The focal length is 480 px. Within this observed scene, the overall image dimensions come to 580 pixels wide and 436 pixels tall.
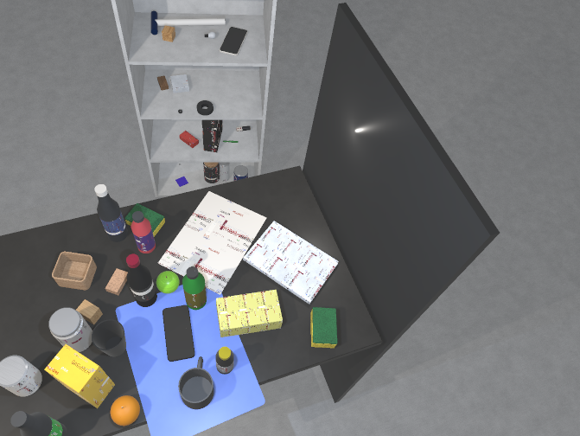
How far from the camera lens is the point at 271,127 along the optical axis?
283.4cm

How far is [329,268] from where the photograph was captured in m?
1.43

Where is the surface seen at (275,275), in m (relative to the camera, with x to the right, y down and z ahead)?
(-0.043, 0.168, 1.400)

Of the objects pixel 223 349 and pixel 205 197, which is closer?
pixel 223 349

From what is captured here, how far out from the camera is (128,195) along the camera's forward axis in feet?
8.13

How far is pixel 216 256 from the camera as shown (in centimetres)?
142.6

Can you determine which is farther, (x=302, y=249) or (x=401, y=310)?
(x=302, y=249)

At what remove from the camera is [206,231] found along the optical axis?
57.78 inches

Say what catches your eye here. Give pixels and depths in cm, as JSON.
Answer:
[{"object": "cup", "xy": [109, 337], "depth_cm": 125.1}, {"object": "bottle", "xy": [225, 360], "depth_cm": 116.6}, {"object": "block", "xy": [89, 311], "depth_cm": 124.9}]

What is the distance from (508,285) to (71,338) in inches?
81.69

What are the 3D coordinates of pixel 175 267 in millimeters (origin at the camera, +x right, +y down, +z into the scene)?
(-336, 145, 1391)

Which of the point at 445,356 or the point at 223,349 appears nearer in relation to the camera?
the point at 223,349

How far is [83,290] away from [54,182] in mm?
1370

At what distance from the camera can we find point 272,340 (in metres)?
1.31

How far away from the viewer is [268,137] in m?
2.79

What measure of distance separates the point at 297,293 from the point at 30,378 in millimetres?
712

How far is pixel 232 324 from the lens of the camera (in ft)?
4.12

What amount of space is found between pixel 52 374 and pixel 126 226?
1.720ft
